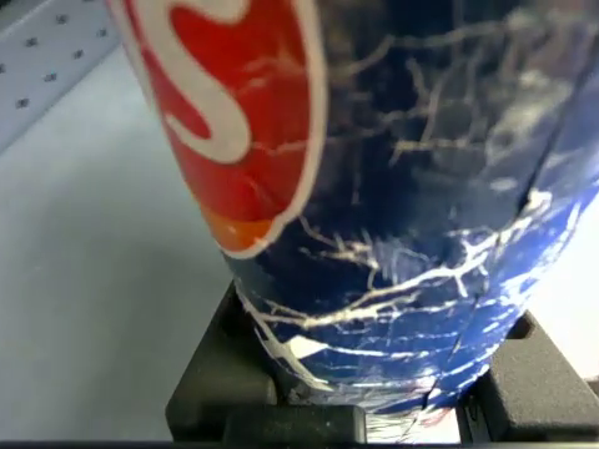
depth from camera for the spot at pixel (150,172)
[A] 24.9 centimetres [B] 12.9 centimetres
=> A
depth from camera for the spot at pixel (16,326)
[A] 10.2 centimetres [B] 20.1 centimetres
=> B
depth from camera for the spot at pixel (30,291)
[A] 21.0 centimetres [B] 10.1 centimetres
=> A
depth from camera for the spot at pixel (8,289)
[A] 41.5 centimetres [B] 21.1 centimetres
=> B
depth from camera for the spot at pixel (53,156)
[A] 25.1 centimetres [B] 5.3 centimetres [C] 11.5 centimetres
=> A
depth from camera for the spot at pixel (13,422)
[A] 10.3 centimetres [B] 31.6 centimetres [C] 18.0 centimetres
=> C
